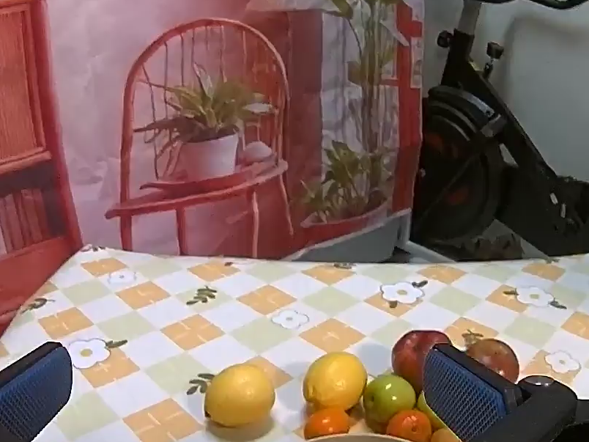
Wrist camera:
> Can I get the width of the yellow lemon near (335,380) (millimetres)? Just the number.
56
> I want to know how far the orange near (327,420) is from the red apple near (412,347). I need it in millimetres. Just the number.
112
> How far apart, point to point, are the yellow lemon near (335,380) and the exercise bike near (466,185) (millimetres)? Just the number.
1269
